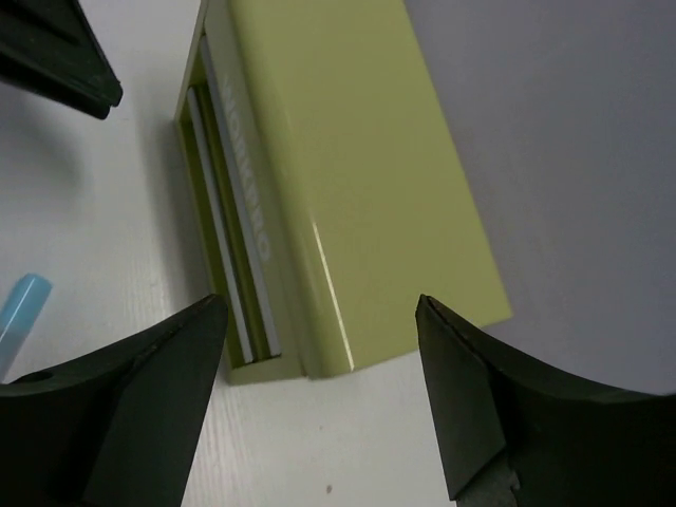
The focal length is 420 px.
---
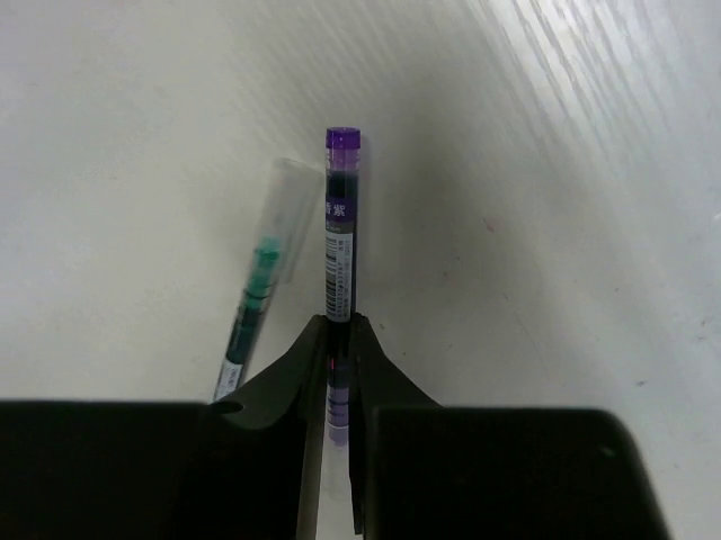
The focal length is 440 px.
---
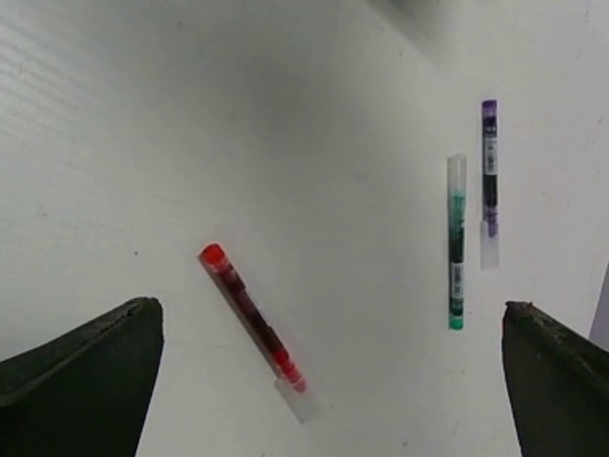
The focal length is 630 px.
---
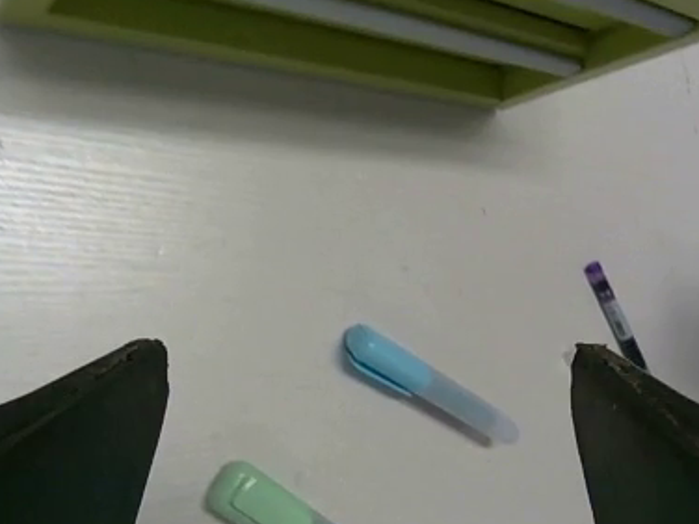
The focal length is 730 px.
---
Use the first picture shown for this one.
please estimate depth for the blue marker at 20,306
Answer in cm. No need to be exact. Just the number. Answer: 31
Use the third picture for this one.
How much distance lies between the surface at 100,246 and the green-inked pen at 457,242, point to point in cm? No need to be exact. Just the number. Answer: 29
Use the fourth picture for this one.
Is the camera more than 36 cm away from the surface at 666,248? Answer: Yes.
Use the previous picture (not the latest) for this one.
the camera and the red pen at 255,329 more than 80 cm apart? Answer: No.
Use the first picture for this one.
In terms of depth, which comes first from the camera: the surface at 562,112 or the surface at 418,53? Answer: surface at 418,53
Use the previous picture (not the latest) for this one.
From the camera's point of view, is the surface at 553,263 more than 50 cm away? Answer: Yes.
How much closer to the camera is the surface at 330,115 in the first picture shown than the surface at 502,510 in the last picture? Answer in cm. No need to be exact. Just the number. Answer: 16
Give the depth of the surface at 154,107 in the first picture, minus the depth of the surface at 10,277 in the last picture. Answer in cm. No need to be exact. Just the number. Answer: 14
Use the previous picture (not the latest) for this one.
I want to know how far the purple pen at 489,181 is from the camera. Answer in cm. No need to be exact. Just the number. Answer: 49
